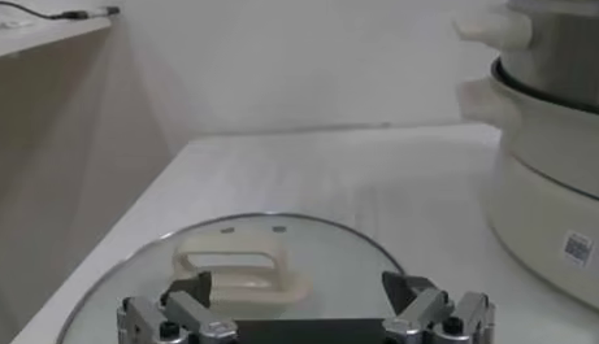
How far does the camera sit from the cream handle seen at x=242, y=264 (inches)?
Around 12.7in.
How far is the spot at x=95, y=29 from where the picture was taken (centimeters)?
Depth: 62.0cm.
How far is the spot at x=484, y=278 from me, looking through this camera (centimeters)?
Maybe 35.7cm.
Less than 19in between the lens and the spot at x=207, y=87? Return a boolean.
false
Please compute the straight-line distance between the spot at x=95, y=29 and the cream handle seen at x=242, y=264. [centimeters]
Approximately 48.6cm.
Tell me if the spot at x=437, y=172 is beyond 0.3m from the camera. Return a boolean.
true
